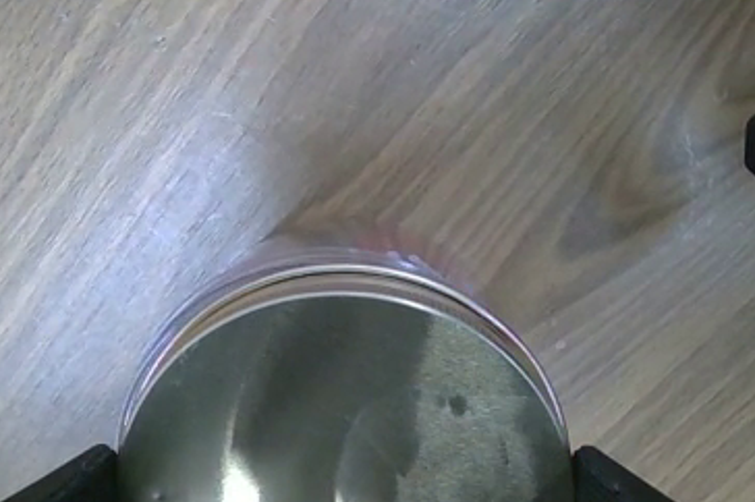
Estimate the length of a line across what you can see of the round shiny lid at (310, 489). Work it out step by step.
Physical span ≈ 7.7 cm
Edge pixels: (123, 489), (571, 489)
Apparent span = 571 − 123 = 448 px
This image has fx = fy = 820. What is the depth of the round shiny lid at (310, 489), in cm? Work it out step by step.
Depth = focal length × physical span ÷ apparent span = 820 × 7.7 ÷ 448 = 14.1 cm
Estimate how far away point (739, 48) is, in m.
0.19
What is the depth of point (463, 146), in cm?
19.5
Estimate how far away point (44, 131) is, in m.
0.20
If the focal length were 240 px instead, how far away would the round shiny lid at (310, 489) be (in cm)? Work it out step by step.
Depth = focal length × physical span ÷ apparent span = 240 × 7.7 ÷ 448 = 4.1 cm
